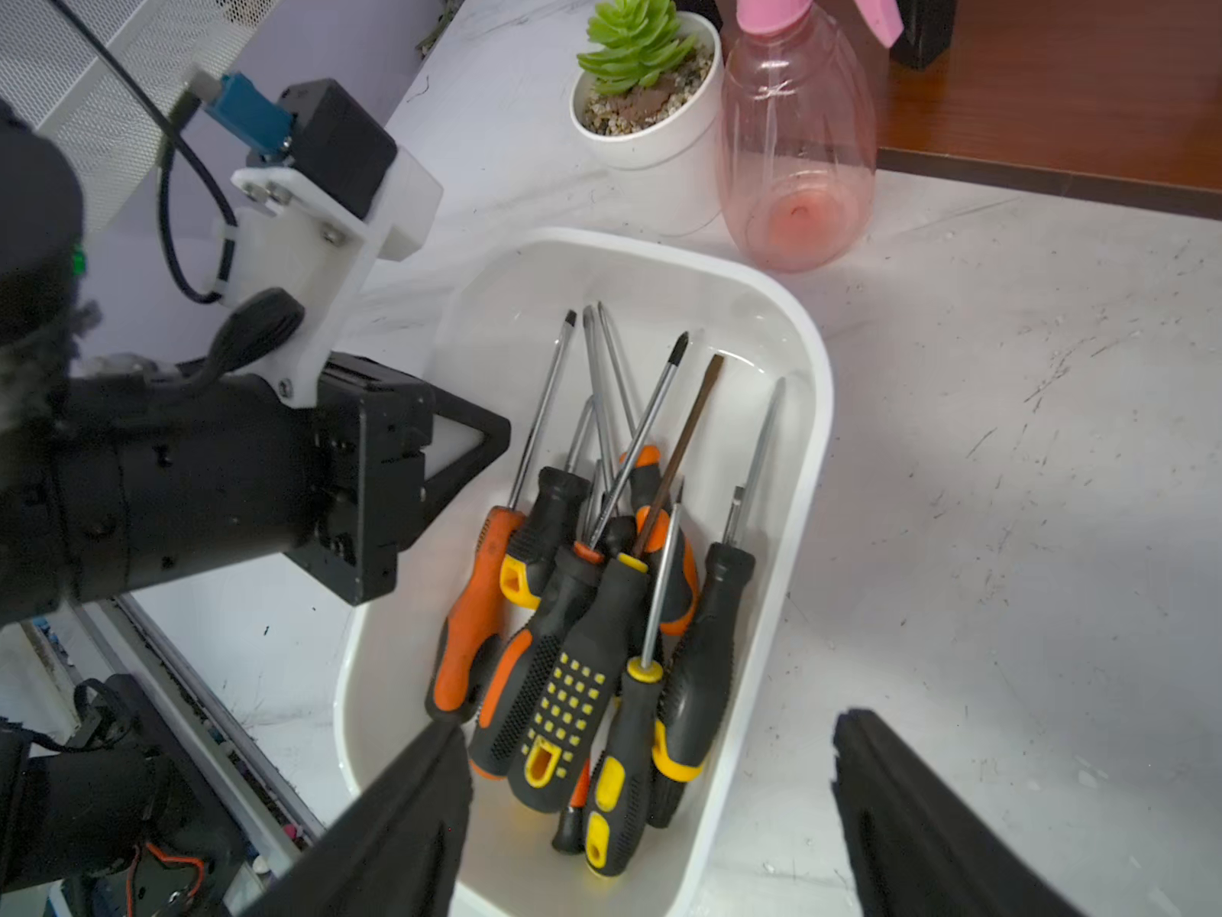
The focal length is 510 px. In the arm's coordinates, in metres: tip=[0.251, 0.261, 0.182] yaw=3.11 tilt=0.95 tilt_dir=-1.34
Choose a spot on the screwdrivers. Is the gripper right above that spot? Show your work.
Screwdrivers: pixel (606, 598)
Where the gripper would land: (742, 731)
Error right in the picture: about -0.051 m
Error up in the picture: about 0.044 m
Picture right, in the arm's axes = (cos(yaw), sin(yaw)) = (cos(3.11), sin(3.11)) = (-1.000, 0.032)
Picture up, in the arm's axes = (-sin(yaw), cos(yaw)) = (-0.032, -1.000)
Move = error right * picture right + error up * picture up = -0.051 * (-1.000, 0.032) + 0.044 * (-0.032, -1.000) = (0.050, -0.046) m
Target = tip + move = (0.251, 0.261) + (0.050, -0.046) = (0.301, 0.215) m
Length of the move = sqrt(0.050^2 + (-0.046)^2) = 0.068 m
Lined up (within 0.02 m)? 0.068 >= 0.02, so no
